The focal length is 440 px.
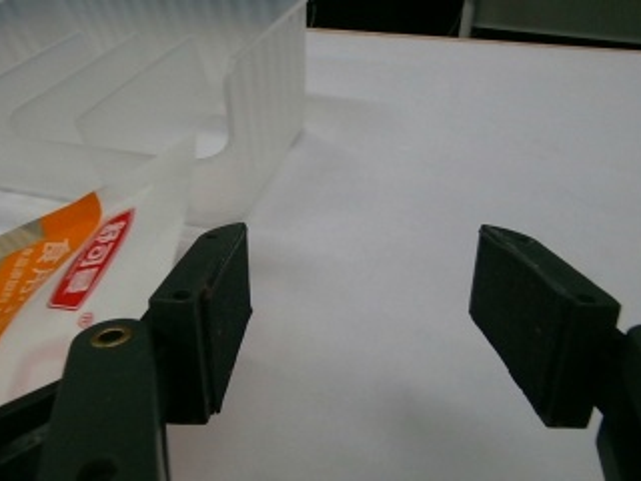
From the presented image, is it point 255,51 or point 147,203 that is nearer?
point 147,203

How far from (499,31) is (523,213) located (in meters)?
1.64

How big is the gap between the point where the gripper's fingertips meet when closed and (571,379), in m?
0.05

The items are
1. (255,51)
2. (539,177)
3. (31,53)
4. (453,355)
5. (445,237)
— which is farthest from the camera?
(31,53)

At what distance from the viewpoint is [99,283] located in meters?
0.14

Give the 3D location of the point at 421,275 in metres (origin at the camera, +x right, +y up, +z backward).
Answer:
(0.052, -0.018, -0.224)

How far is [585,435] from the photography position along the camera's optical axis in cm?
16.3

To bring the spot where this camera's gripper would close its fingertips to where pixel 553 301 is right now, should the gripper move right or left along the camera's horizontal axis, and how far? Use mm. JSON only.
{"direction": "right", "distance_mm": 30}

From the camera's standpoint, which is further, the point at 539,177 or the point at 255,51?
the point at 539,177

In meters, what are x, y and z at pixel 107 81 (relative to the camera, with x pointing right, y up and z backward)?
(-0.149, 0.111, -0.304)

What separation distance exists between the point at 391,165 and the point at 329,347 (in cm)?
14.2

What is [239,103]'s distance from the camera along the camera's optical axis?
21.3 cm

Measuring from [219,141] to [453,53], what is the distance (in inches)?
9.55

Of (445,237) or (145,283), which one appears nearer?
(145,283)

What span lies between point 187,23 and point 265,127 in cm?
13.3

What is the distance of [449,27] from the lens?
1.85 meters

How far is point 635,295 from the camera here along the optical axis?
0.21 metres

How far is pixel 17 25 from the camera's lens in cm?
32.5

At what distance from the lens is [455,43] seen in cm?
42.6

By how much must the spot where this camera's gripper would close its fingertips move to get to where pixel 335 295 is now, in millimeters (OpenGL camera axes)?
(-2, -21, -107)

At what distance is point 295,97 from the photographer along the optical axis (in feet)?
0.95

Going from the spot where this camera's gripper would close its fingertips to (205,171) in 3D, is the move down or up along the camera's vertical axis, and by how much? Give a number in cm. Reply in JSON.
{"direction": "up", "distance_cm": 4.2}

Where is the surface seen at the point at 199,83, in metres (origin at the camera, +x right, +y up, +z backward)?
(-0.092, 0.120, -0.331)

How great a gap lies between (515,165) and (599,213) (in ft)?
0.19

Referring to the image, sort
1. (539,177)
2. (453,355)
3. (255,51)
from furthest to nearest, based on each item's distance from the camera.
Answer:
1. (539,177)
2. (255,51)
3. (453,355)

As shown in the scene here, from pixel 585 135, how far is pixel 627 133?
0.093ft

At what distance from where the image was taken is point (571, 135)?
30.2 cm
